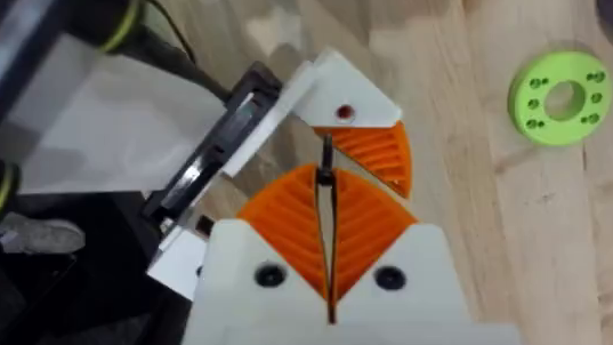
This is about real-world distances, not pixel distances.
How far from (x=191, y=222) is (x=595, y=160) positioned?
39.0cm

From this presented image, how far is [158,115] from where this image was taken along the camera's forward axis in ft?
0.571

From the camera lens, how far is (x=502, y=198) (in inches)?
16.74

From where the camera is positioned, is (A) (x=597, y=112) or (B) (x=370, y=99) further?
(A) (x=597, y=112)

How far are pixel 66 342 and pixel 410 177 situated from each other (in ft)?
5.763

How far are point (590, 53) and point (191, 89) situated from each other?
36.2cm

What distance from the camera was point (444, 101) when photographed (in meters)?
0.390

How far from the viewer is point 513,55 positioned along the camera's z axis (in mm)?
372

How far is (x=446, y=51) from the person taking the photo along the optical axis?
37.3 cm

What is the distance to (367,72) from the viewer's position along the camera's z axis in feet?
1.258

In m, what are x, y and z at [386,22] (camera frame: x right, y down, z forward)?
(0.071, -0.133, 0.367)

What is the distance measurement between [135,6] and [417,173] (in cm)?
35.0

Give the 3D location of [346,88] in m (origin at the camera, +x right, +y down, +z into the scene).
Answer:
(0.021, -0.044, 0.218)

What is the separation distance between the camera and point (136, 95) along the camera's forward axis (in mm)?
158

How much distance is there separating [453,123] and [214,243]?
0.312 meters

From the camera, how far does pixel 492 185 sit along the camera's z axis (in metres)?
0.420

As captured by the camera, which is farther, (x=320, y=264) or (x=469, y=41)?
(x=469, y=41)

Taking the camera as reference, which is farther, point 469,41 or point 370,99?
point 469,41

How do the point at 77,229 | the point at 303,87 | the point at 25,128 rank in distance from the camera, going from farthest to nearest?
the point at 77,229 → the point at 303,87 → the point at 25,128

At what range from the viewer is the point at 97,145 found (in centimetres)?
15.5

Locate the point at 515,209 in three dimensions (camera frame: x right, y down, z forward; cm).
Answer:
(21.8, 3.9, 42.9)

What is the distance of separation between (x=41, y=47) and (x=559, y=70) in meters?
0.387

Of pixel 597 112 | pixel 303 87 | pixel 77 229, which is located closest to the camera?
pixel 303 87
